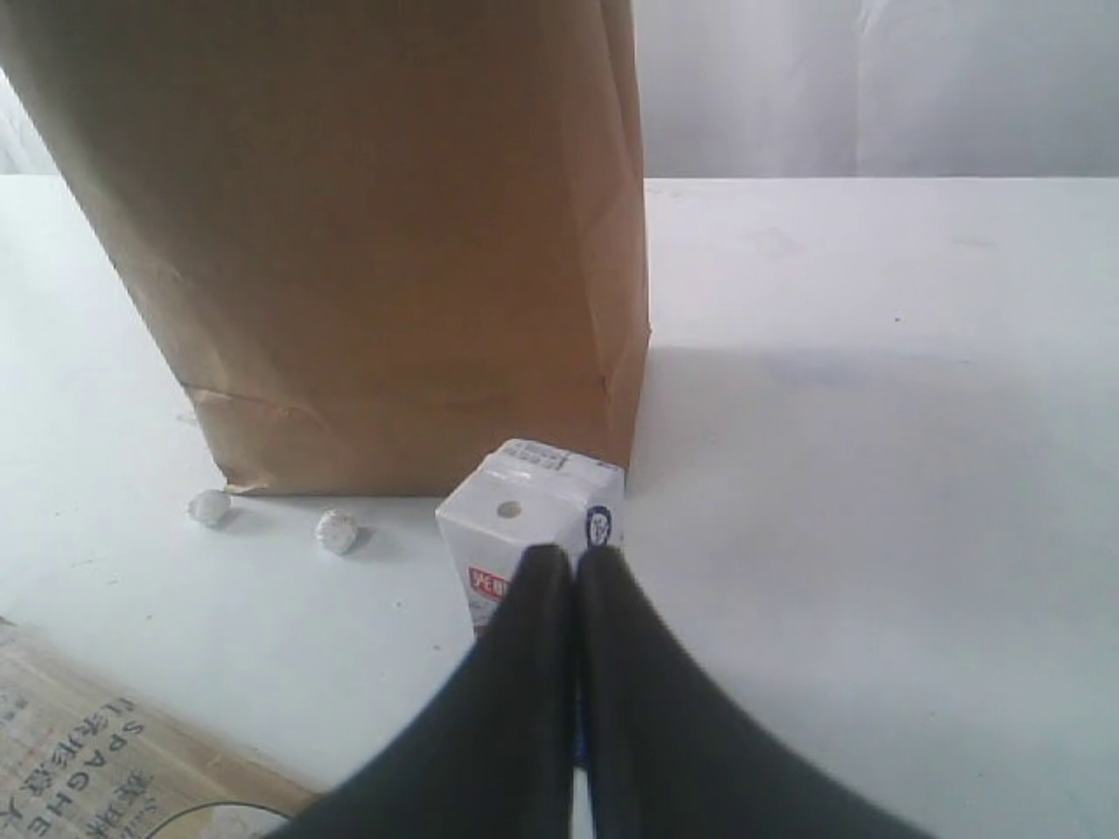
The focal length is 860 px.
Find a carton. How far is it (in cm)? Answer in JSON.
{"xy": [527, 526], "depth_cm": 25.8}
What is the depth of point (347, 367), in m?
0.354
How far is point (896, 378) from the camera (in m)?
0.449
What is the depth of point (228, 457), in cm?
40.9
